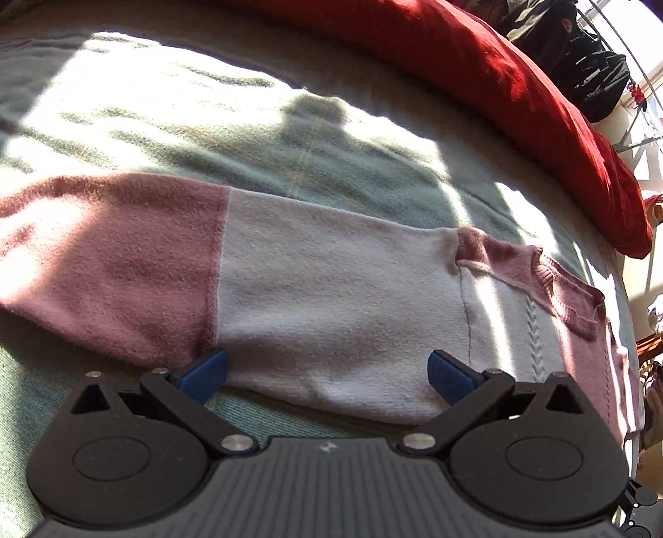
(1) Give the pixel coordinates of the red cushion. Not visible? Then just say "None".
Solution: 517,95
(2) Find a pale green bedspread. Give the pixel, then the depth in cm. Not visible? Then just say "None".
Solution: 216,137, 21 cm
